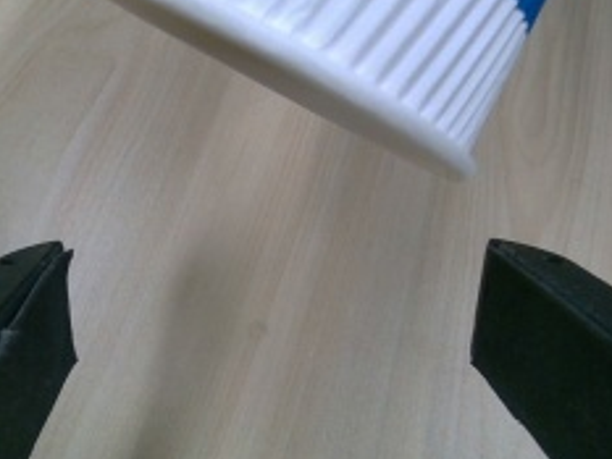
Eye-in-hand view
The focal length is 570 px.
Between the spot at pixel (53, 127) and the spot at pixel (369, 79), the one lying at greater depth is the spot at pixel (53, 127).
From the camera's viewpoint, the closer of the spot at pixel (130, 19) and the spot at pixel (14, 129) is the spot at pixel (14, 129).
As the crow flies, the spot at pixel (306, 350) to the spot at pixel (566, 198) is 0.118 metres.
Measured from the camera, the spot at pixel (566, 198) is 0.227 metres away.
The camera is separated from the spot at pixel (306, 350) by 0.175 metres.
Relative to the camera, the spot at pixel (395, 452) sits at a depth of 0.167 metres.
The distance separating the spot at pixel (395, 452) and the spot at pixel (369, 79) is roughly 0.124 metres.
